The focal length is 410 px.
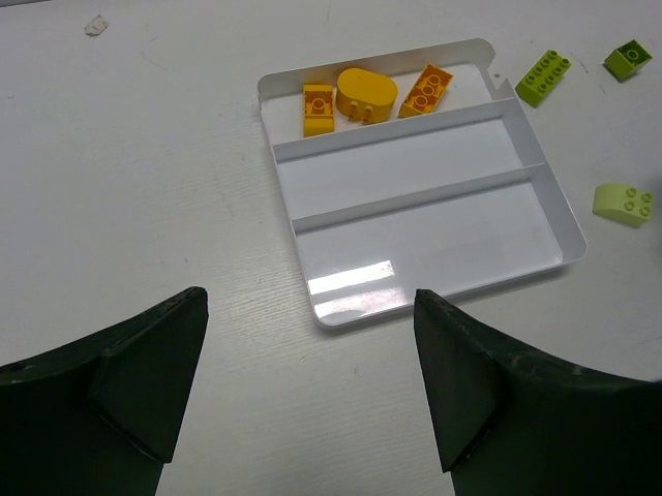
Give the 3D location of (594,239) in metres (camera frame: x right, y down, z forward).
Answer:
(0.281, -0.013, 0.416)

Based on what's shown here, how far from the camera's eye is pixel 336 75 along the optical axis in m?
0.44

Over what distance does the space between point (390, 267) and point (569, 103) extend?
299mm

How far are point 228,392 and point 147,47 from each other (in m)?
0.39

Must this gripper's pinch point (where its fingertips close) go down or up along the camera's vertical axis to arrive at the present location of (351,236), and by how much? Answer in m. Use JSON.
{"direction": "up", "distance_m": 0.032}

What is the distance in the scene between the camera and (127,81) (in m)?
0.45

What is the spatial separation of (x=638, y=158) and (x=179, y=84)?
1.701ft

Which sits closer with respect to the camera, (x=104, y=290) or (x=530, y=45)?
(x=104, y=290)

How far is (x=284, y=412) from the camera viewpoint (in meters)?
0.35

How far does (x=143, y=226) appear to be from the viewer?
0.40 meters

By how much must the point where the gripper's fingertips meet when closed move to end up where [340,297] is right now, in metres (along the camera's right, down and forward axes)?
(0.022, 0.026, 0.233)

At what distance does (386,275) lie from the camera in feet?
1.28

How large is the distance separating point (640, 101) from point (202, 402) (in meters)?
0.58

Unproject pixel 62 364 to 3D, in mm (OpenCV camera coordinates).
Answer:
(-50, 22, 77)

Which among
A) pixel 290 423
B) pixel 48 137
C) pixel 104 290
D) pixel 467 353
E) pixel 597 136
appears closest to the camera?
pixel 467 353

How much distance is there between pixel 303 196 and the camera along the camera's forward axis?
16.15 inches

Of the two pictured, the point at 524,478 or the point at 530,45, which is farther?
the point at 530,45

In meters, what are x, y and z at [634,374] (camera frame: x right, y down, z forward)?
(0.291, 0.115, 0.376)

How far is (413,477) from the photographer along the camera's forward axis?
340 mm

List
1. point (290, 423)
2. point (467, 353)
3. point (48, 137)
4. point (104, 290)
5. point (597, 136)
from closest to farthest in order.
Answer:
point (467, 353)
point (290, 423)
point (104, 290)
point (48, 137)
point (597, 136)

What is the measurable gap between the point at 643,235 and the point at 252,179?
412mm

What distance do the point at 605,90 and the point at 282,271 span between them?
437 mm

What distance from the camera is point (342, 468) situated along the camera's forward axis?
33.9 centimetres

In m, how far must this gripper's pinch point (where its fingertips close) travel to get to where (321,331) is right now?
0.23

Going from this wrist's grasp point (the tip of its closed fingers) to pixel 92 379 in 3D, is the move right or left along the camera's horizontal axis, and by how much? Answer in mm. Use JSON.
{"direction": "left", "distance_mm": 39}

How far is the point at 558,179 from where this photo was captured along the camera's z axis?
39.3 centimetres

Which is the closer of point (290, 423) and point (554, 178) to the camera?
point (290, 423)
